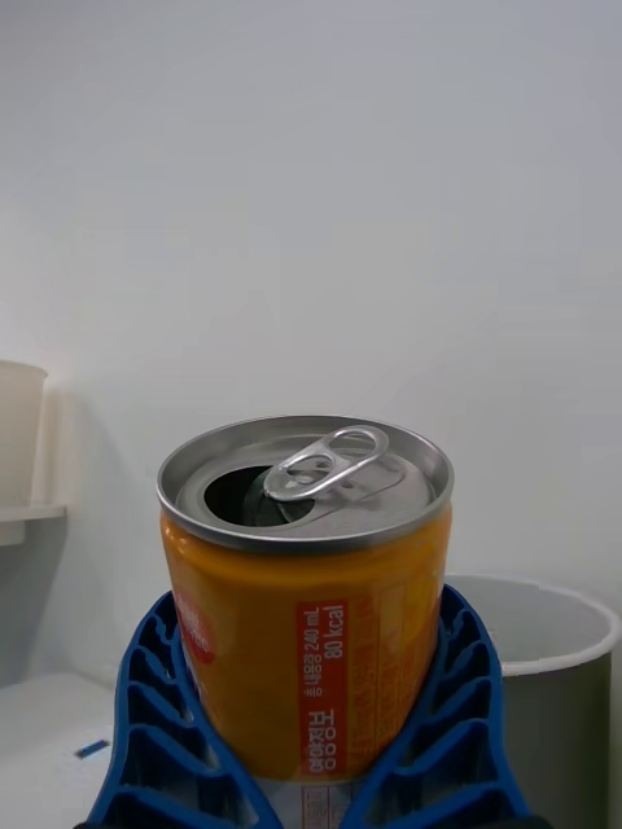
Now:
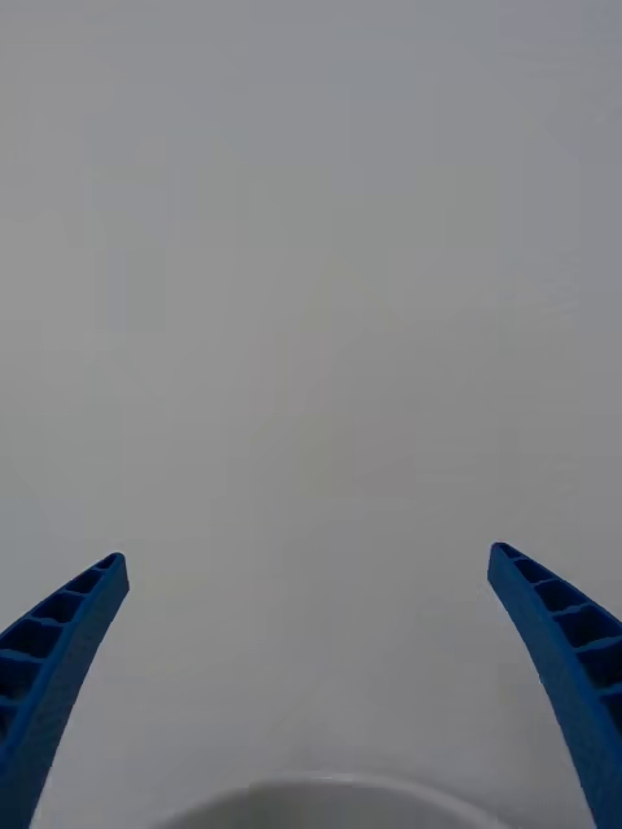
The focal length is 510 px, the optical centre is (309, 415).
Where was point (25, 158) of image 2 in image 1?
[253, 260]
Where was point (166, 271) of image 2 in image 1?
[339, 318]
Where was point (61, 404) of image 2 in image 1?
[270, 395]
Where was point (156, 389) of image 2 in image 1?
[333, 382]
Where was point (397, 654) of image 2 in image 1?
[472, 507]
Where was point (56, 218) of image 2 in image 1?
[271, 292]
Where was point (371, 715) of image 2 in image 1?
[459, 540]
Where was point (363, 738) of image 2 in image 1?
[455, 553]
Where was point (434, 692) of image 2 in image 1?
[493, 523]
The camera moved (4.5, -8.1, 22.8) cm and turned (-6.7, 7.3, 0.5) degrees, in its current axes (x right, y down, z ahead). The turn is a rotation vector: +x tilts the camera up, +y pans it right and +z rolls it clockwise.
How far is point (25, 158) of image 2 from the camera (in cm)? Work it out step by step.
Match in image 1: (253, 260)
Lens distortion: small
Without the rotation = (253, 260) rotated by (6.7, -7.3, -0.5) degrees = (180, 188)
Shift in x = 180 - 25 = 155 px
Pixels from centre = 180 - 309 = -129 px
Depth = (focal length * move right - pixels from centre * move ahead) / shift = (510 * 4.5 - (-129) * 22.8) / 155 = (2295 - (-2941.2)) / 155 = 5236.2 / 155 = 33.8 cm
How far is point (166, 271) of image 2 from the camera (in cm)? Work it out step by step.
Match in image 1: (339, 318)
Lens distortion: small
Without the rotation = (339, 318) rotated by (6.7, -7.3, -0.5) degrees = (273, 254)
Shift in x = 273 - 166 = 107 px
Pixels from centre = 273 - 309 = -36 px
Depth = (focal length * move right - pixels from centre * move ahead) / shift = (510 * 4.5 - (-36) * 22.8) / 107 = (2295 - (-820.8)) / 107 = 3115.8 / 107 = 29.1 cm
